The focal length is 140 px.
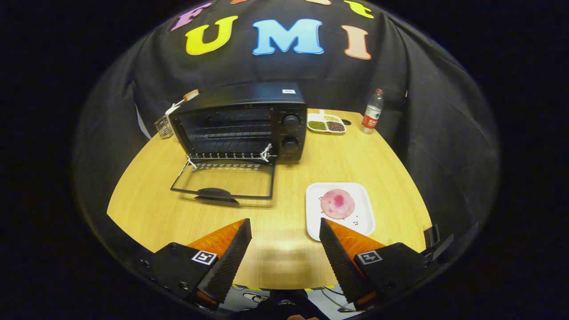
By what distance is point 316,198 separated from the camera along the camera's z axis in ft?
0.981

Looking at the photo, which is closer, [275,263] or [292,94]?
[275,263]

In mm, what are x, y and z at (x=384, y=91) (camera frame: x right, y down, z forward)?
(574, -486, 605)

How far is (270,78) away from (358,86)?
0.496 metres

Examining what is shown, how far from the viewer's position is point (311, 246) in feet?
0.697

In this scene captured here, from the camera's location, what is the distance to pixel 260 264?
0.593 feet

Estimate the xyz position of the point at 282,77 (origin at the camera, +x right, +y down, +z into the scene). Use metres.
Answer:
(-0.029, -0.490, 0.603)

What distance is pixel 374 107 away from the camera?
0.453 metres

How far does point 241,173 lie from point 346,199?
0.263 metres

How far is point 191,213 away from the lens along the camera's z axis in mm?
253

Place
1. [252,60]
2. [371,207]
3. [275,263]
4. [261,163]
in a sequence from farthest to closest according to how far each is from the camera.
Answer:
[252,60], [261,163], [371,207], [275,263]

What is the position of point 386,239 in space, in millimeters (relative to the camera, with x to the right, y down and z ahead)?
(202, 184, 199)

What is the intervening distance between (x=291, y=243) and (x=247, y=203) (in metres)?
0.132

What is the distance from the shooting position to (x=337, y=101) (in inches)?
28.16

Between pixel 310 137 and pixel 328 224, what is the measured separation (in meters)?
0.407

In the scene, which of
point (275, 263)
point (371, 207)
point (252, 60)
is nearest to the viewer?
point (275, 263)

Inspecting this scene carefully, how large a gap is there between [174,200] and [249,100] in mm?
339

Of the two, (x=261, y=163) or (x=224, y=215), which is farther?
(x=261, y=163)

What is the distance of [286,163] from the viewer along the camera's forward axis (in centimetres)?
38.3

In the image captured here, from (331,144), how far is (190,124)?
1.440 feet

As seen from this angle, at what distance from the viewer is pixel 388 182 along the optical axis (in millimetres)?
325

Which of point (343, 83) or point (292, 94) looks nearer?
point (292, 94)

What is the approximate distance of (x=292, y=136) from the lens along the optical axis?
314mm
